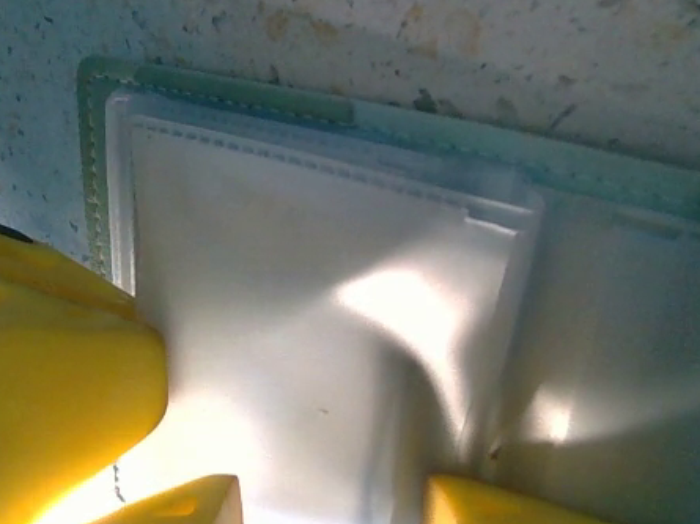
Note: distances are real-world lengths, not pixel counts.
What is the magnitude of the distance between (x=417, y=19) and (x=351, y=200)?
2.4cm

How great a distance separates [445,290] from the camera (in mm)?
80

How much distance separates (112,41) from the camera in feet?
0.375

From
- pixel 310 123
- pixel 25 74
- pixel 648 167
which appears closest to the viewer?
pixel 648 167

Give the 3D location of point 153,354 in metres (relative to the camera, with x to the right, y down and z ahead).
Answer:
(-0.031, 0.015, 0.096)

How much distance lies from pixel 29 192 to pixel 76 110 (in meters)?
0.033

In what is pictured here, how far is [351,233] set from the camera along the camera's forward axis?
0.084m

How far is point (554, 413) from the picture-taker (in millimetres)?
78

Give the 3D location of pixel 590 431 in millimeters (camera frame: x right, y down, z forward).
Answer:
(29, 21, 76)

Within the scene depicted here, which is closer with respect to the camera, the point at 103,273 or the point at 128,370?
the point at 128,370

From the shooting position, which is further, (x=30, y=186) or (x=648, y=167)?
(x=30, y=186)

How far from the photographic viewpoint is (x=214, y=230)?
9.8 centimetres

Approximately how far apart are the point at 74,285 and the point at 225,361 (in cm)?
2.8

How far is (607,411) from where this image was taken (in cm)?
7.4

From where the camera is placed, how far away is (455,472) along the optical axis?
0.088 meters

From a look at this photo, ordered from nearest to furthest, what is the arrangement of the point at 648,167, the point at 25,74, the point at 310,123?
the point at 648,167
the point at 310,123
the point at 25,74

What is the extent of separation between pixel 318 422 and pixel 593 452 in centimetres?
4.1

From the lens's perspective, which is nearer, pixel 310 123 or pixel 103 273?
pixel 310 123

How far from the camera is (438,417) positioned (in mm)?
86

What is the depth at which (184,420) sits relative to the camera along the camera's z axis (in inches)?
4.57

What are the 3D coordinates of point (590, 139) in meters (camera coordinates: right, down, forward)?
(0.027, -0.014, 0.071)

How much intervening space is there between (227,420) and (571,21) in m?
0.083
